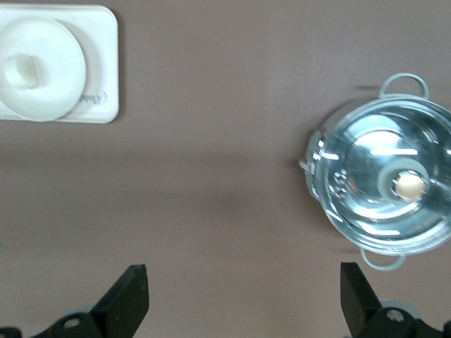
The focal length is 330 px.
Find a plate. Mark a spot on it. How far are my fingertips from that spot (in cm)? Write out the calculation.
Where the fingertips would meet: at (244, 269), depth ~ 16.4 cm
Plate: at (42, 98), depth ~ 64.4 cm
Ahead = object depth - fingertip depth = 64.4 - 16.4 = 48.0 cm
Right of the fingertips ~ -43.3 cm
Down from the fingertips ~ -16.2 cm
Distance = sqrt(ahead**2 + right**2 + down**2) = sqrt(48.0**2 + (-43.3)**2 + (-16.2)**2) = 66.6 cm
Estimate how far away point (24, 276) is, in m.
0.701
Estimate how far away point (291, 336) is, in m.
0.673
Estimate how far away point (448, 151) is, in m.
0.520
